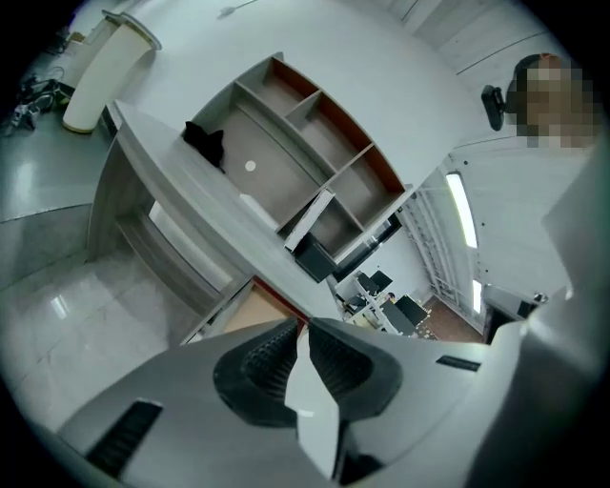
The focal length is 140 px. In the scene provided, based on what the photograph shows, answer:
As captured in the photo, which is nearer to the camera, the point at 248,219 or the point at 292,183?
the point at 248,219

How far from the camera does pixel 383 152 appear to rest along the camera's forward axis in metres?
0.616

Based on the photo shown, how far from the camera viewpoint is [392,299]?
2.589 m

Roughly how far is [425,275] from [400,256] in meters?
1.472

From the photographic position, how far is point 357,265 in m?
3.766

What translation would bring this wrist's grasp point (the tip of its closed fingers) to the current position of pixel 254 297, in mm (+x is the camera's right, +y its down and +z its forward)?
(-136, 83, 245)

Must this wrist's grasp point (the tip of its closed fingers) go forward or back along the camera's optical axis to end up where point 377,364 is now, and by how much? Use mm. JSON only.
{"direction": "back", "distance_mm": 63}

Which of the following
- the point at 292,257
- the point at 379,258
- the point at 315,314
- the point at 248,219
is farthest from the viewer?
the point at 379,258

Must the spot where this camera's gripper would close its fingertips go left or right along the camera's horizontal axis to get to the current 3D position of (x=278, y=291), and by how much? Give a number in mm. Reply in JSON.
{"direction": "left", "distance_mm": 56}

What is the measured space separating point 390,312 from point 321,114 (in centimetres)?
279.2

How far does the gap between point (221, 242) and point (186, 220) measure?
0.307 feet

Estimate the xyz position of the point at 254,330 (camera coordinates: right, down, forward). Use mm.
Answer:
(-33, 55, 84)

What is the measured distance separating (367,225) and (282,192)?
16.35 inches

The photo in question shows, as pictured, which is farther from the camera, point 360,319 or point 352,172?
point 360,319

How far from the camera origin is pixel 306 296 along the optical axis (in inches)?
13.22

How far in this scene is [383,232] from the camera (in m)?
3.608

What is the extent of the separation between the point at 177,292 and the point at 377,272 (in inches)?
145.41

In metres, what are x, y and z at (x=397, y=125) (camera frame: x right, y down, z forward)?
(0.520, -0.669, 0.572)

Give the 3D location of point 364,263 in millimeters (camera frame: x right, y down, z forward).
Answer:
(1643, 480, 3714)

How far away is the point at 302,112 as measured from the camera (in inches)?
19.50

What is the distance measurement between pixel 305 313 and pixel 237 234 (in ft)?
0.711

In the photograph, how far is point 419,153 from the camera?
2.032ft

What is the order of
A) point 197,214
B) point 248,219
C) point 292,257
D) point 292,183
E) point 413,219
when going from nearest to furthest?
1. point 197,214
2. point 248,219
3. point 292,257
4. point 292,183
5. point 413,219

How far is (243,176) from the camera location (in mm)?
612

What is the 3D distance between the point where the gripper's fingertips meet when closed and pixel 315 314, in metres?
0.216

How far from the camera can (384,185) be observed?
0.652 meters
